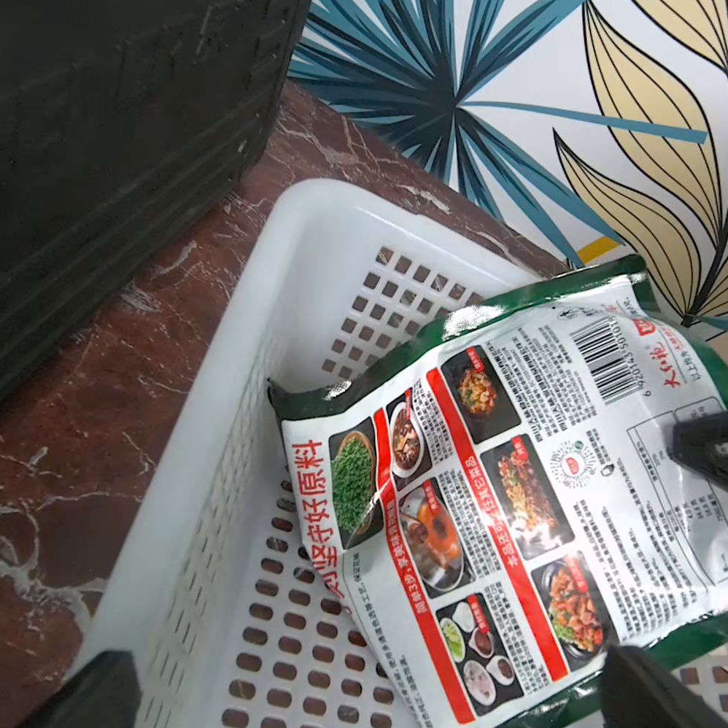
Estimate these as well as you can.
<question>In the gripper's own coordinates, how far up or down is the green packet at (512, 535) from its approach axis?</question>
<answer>down 0.057 meters</answer>
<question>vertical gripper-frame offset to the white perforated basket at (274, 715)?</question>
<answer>down 0.111 meters</answer>
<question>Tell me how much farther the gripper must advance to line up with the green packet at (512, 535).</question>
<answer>approximately 0.096 meters</answer>
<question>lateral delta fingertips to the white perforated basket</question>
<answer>left 0.038 meters</answer>
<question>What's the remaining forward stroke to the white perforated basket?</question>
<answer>approximately 0.058 meters</answer>
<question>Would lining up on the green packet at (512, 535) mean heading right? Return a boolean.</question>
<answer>true</answer>
